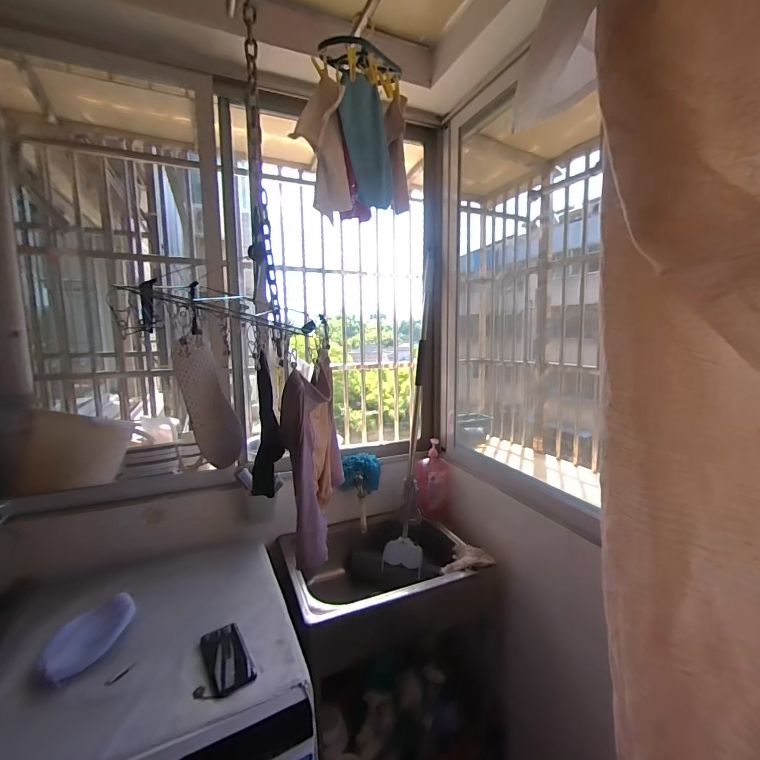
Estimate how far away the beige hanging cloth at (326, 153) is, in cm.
90.1
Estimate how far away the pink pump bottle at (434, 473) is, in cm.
153.8
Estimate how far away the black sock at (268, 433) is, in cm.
64.7
